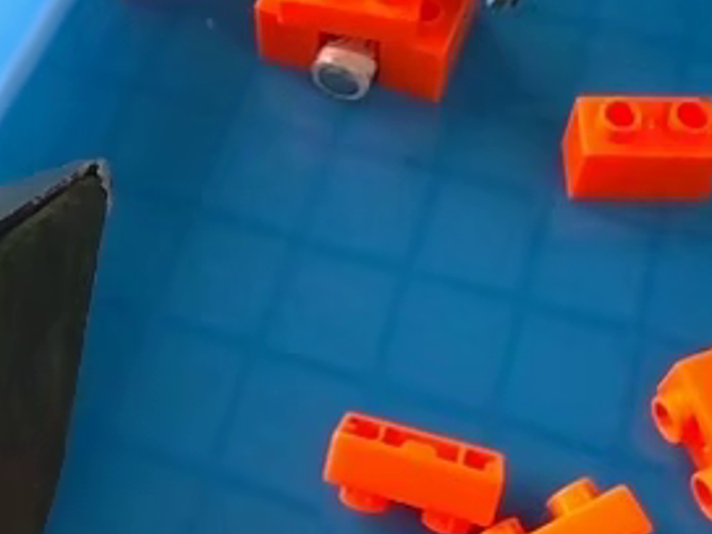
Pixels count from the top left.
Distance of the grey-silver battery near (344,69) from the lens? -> Around 9 inches.
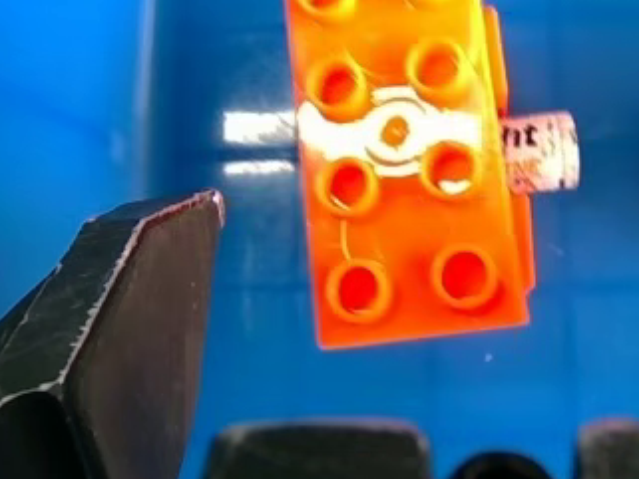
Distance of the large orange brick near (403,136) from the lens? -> Around 4 inches.
